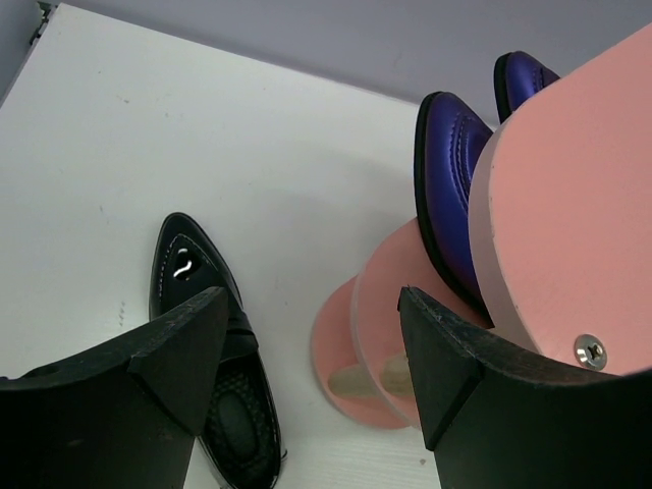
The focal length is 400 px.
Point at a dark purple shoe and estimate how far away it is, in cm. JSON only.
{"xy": [451, 140], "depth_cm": 30.9}
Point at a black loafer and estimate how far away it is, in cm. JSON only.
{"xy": [240, 437], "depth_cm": 37.5}
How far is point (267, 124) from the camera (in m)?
0.554
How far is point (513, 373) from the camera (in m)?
0.069
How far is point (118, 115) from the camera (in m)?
0.504
